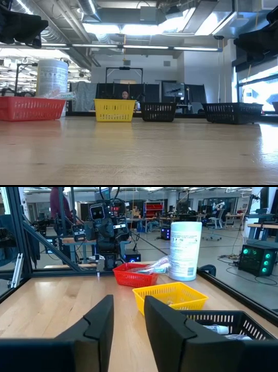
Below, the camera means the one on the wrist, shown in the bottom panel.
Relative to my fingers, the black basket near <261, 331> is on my right.
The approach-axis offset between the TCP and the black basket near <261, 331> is 16 cm.
